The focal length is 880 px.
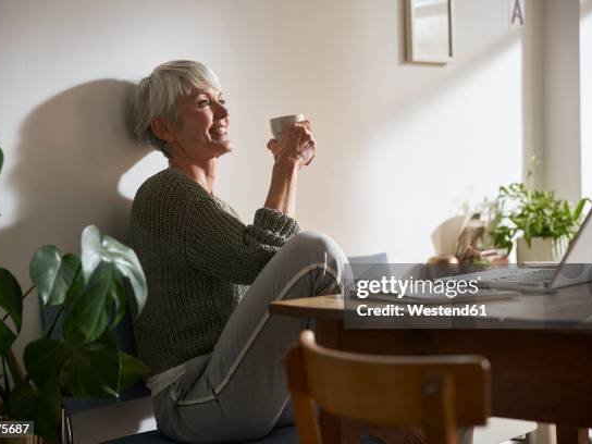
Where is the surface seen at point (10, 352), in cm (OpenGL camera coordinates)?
(-56, -25, -170)

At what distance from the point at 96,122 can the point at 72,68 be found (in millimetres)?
144

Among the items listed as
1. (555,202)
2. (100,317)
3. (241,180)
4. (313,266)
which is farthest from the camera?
(555,202)

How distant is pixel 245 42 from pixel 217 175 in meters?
0.42

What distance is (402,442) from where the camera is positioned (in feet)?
6.17

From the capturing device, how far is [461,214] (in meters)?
3.47

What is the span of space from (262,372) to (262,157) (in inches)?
37.9

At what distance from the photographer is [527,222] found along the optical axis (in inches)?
139

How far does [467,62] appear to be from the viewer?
347 centimetres

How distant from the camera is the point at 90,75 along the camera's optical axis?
2.17 m

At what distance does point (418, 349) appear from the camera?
1476 mm

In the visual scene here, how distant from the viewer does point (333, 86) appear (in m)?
2.95

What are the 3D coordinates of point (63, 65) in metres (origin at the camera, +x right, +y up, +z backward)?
(-0.56, 0.38, -2.11)

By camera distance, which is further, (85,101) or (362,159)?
(362,159)

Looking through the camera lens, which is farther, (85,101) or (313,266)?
(85,101)

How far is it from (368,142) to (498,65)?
2.92ft

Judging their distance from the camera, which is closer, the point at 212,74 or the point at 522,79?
the point at 212,74

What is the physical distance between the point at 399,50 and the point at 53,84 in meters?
1.49

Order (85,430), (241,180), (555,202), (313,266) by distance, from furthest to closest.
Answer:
(555,202), (241,180), (85,430), (313,266)

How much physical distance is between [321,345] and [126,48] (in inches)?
44.1

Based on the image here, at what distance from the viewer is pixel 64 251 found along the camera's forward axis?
2102mm

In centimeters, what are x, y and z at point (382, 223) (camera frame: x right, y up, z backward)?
(31, -1, -315)

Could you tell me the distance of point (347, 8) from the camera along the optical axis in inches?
118
